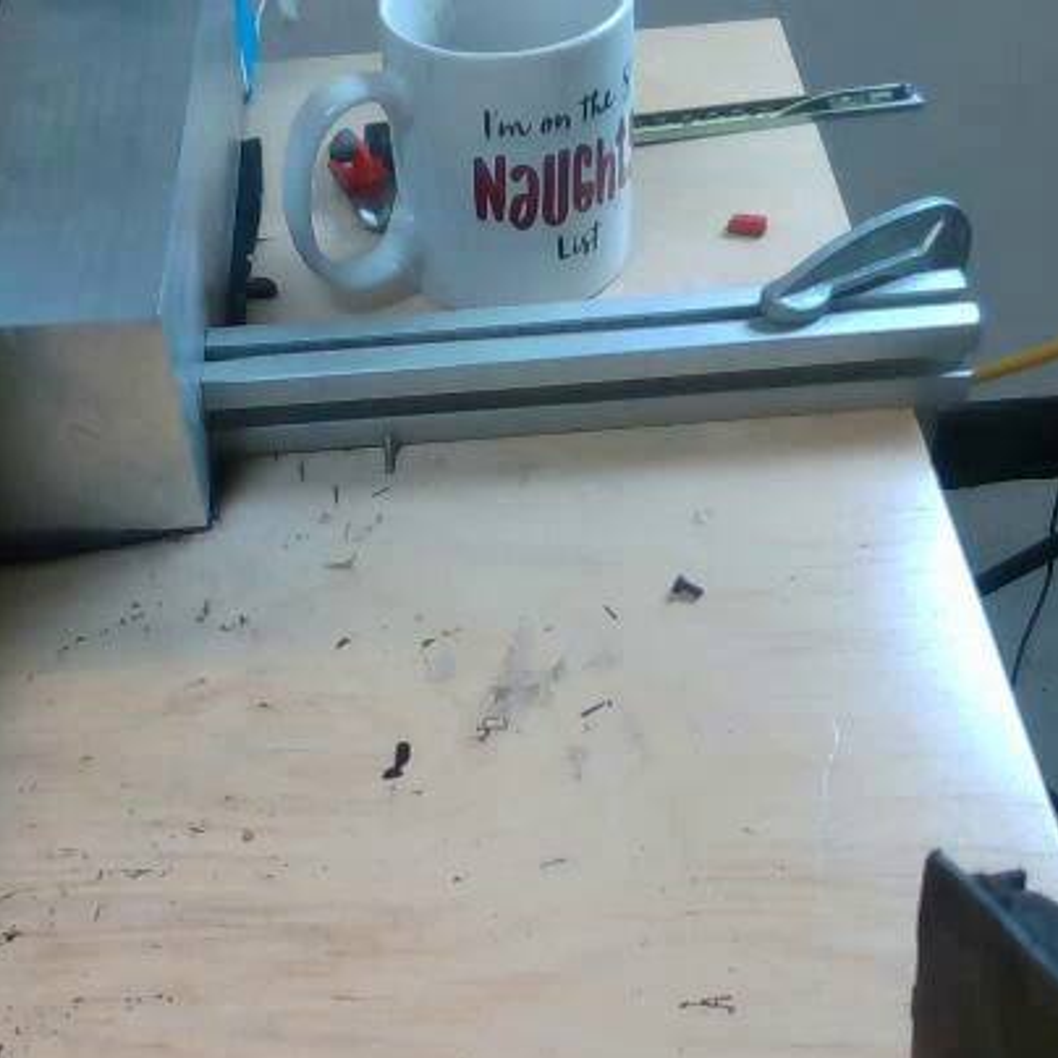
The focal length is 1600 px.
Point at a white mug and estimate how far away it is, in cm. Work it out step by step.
Position in the image: (517, 132)
Edges: (289, 154), (627, 154)
Apparent span = 627 − 289 = 338 px
Actual span ≈ 11.2 cm
Distance = focal length × actual span / apparent span = 1600 × 11.2 / 338 = 53.0 cm
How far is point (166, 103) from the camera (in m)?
0.52
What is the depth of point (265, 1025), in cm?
37.6
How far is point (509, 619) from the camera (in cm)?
46.0
